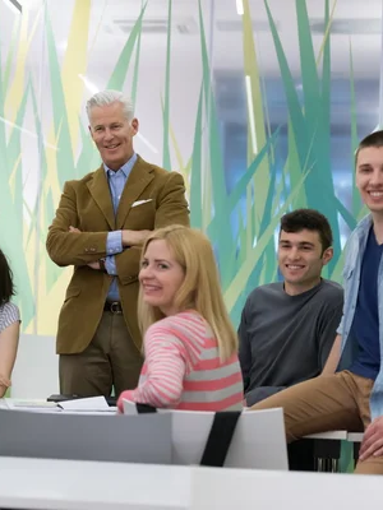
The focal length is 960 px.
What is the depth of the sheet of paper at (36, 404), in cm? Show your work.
Opposite edges: (7, 403), (56, 405)
Actual size ~ 15.9 cm
Apparent size = sqrt((56 - 7)**2 + (405 - 403)**2) = 49 px
Depth = focal length * actual size / apparent size = 960 * 15.9 / 49 = 311.5 cm
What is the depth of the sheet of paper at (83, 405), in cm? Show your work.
Opposite edges: (58, 405), (115, 406)
Actual size ~ 17.4 cm
Apparent size = sqrt((115 - 58)**2 + (406 - 405)**2) = 57 px
Depth = focal length * actual size / apparent size = 960 * 17.4 / 57 = 293.1 cm
